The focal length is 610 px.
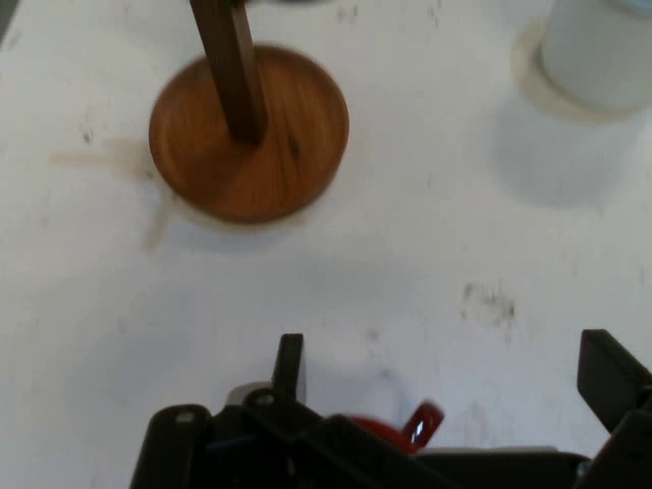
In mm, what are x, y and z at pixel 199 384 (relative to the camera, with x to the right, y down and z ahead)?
(-81, 89, 393)

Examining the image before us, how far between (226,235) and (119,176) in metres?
0.098

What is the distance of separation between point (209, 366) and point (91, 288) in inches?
4.00

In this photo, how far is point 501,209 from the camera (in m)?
0.432

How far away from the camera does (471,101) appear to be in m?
0.472

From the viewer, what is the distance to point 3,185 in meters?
0.463

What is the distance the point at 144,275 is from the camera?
42.6cm

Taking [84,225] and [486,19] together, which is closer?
[84,225]

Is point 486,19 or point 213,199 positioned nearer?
point 213,199

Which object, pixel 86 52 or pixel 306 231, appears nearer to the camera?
pixel 306 231

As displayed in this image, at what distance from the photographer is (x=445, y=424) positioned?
1.225ft

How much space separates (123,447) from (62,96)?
284 mm

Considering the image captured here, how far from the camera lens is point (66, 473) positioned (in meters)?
0.374

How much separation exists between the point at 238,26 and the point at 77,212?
190 millimetres

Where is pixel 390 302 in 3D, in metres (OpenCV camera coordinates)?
(0.042, 0.039, 0.408)

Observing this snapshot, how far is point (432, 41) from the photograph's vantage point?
0.498 metres

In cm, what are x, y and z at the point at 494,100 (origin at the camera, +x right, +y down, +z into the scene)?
(12.8, -10.9, 47.1)

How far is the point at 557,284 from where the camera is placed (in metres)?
0.405

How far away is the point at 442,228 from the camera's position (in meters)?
0.428

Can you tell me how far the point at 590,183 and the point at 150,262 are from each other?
0.312 meters

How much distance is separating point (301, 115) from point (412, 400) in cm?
22.4
